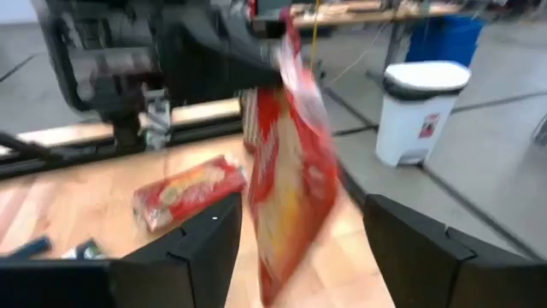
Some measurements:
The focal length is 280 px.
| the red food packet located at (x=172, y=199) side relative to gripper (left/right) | left |
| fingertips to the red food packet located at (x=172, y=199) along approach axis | 29 cm |
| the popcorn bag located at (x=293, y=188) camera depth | 14 cm |
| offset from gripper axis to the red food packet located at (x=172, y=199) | 17 cm left; 16 cm down |
